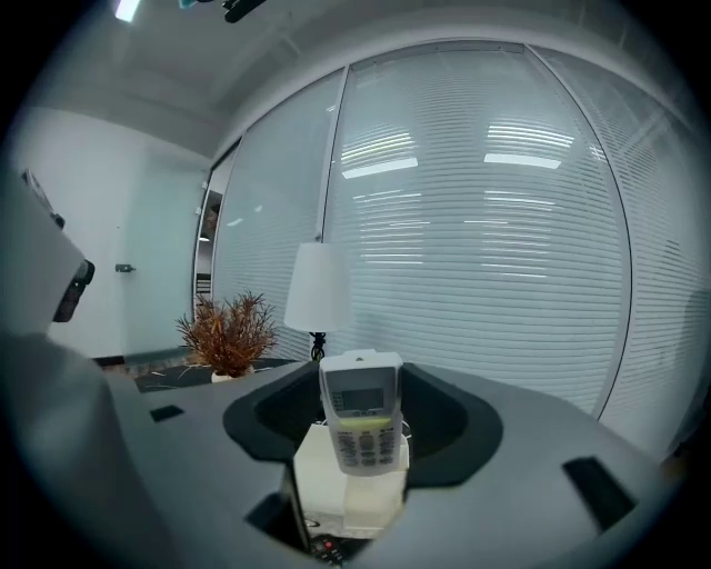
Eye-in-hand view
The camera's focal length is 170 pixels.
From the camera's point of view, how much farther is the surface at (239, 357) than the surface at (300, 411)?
21.2 cm

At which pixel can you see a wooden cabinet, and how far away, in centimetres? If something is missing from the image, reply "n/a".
n/a

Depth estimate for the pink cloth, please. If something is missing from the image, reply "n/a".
n/a

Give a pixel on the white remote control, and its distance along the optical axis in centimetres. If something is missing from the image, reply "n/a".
(358, 413), 9.2 cm

